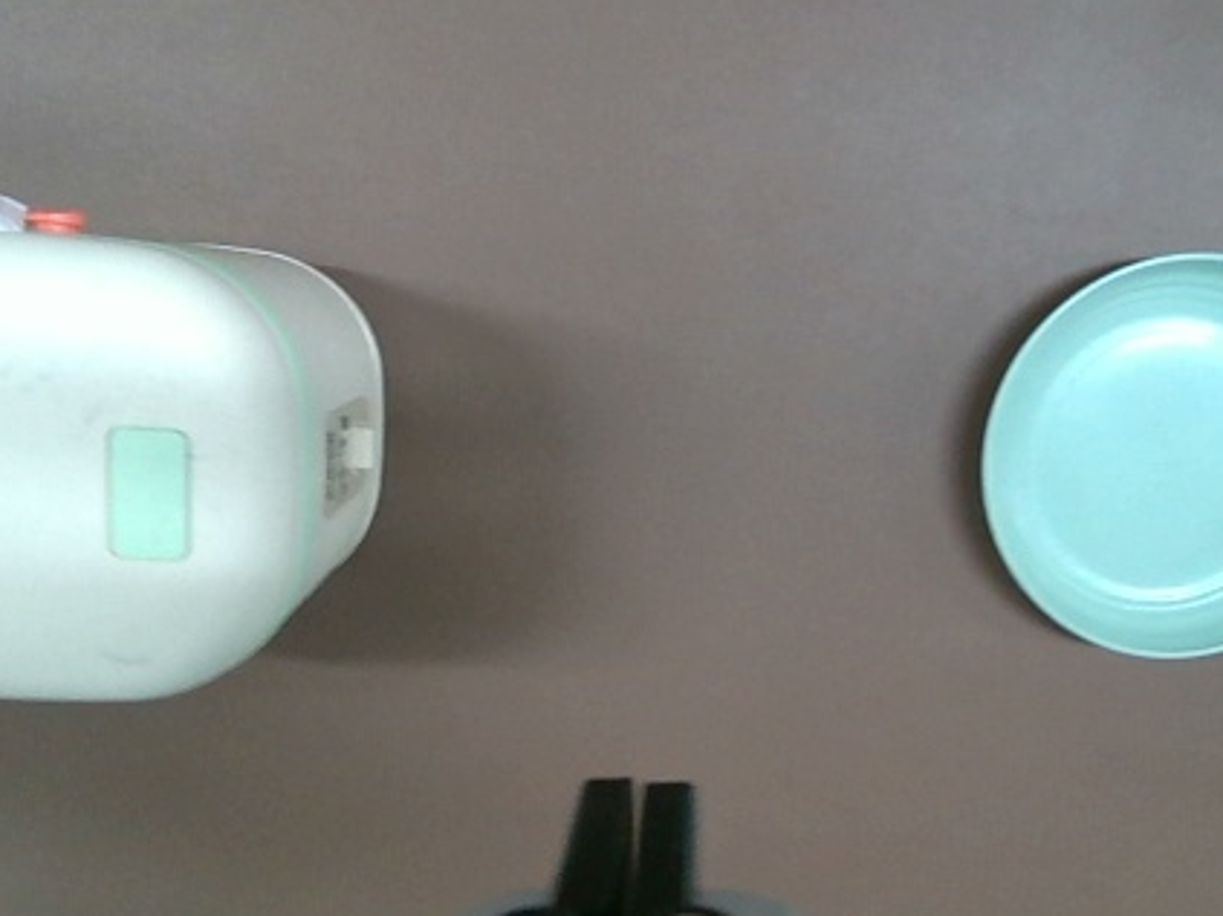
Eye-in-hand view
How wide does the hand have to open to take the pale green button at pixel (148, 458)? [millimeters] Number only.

25

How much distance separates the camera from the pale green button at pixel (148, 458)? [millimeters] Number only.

362

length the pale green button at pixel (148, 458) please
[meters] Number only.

0.044

